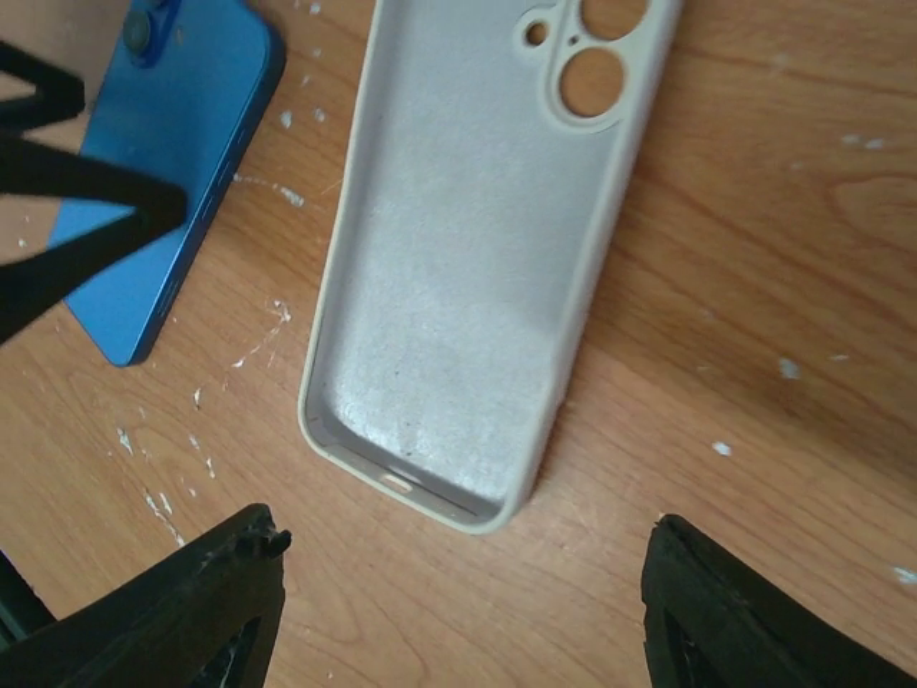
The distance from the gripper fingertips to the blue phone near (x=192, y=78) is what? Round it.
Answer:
18cm
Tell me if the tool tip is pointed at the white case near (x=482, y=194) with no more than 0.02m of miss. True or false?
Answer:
false
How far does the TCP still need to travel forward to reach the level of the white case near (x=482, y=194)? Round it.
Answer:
8cm
